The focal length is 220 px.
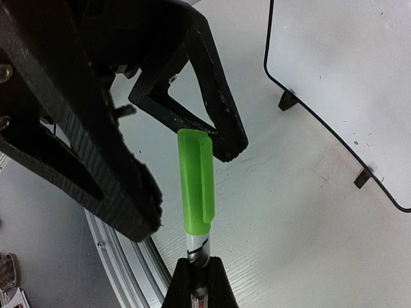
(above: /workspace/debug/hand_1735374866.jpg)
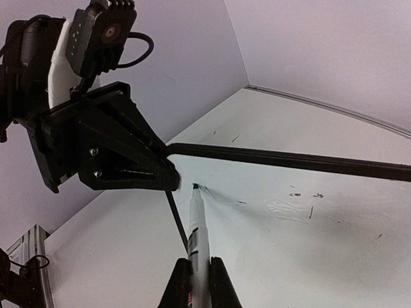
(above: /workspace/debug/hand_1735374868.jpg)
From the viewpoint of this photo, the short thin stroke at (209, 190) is 13.7 cm away.
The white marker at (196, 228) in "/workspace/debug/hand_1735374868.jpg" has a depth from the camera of 10.4 cm.
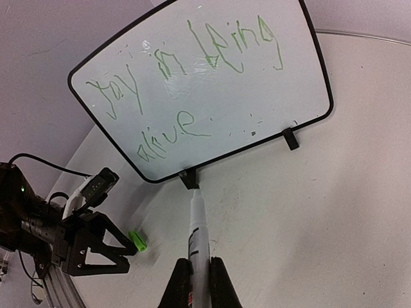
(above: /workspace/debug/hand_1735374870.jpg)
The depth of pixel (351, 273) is 17.0 cm.
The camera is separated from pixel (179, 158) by 31.2 cm.
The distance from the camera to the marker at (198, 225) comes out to 10.5 cm.
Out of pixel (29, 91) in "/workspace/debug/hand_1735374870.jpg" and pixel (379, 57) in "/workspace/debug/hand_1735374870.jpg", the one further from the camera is pixel (29, 91) in "/workspace/debug/hand_1735374870.jpg".
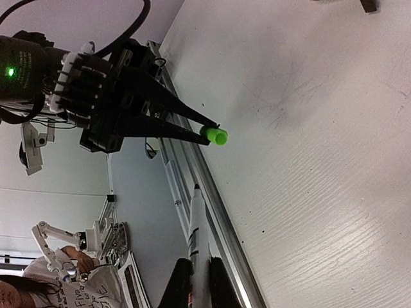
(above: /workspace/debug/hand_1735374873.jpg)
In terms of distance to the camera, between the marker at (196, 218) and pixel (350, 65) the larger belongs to pixel (350, 65).
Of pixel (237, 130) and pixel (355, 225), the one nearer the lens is pixel (355, 225).
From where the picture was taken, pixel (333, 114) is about 18.2 cm away.
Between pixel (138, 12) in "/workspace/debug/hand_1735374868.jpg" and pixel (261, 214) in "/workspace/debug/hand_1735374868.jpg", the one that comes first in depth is pixel (261, 214) in "/workspace/debug/hand_1735374868.jpg".
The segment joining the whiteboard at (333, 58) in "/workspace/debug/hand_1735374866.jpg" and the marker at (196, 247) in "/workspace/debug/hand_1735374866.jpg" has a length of 23.9 cm.
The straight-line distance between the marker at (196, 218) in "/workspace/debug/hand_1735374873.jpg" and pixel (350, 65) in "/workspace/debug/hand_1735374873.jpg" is 19.5 cm.
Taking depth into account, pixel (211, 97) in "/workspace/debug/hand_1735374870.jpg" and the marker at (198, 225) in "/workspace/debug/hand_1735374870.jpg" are 18.2 cm apart.
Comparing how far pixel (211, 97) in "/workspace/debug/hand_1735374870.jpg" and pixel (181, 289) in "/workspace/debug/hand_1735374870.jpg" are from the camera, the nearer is pixel (181, 289) in "/workspace/debug/hand_1735374870.jpg".
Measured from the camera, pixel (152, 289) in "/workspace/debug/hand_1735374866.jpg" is 27.0 cm away.
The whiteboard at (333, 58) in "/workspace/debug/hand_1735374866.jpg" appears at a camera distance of 20.0 cm.
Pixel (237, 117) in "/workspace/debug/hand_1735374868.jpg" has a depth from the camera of 54.3 cm.
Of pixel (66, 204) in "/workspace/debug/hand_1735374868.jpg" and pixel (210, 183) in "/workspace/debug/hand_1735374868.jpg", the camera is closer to pixel (210, 183) in "/workspace/debug/hand_1735374868.jpg".
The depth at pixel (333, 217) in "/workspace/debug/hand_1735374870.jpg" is 21.3 cm.
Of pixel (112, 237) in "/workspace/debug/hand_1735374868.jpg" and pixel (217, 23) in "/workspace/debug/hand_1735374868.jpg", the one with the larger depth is pixel (217, 23) in "/workspace/debug/hand_1735374868.jpg".
